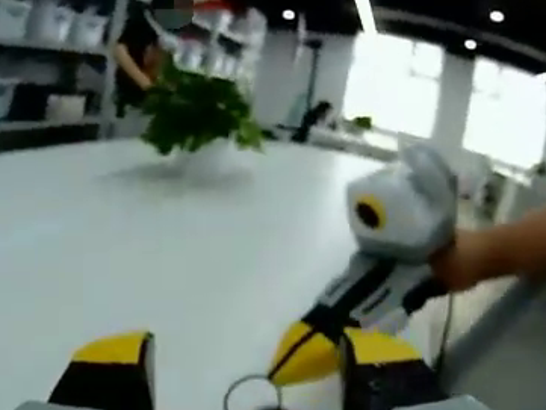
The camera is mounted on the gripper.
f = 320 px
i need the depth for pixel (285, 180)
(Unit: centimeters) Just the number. 101.6
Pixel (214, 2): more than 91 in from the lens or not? yes
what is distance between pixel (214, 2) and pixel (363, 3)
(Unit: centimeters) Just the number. 194.8
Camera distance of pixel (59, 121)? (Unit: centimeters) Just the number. 191.4
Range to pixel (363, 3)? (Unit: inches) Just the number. 136.6
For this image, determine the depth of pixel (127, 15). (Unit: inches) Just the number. 88.3
